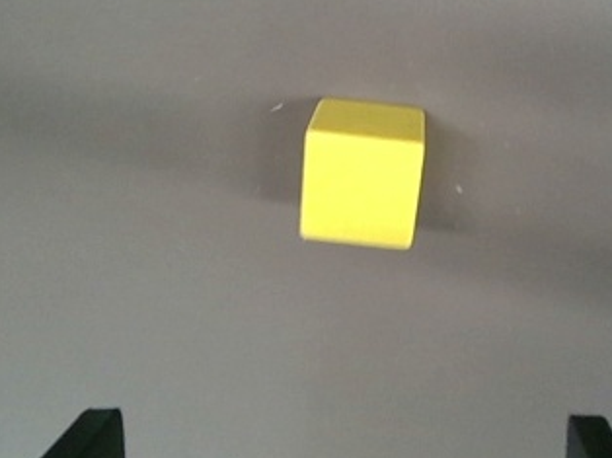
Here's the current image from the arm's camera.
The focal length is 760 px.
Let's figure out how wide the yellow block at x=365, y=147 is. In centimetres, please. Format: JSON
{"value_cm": 5}
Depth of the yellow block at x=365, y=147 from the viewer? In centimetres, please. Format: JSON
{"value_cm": 31}
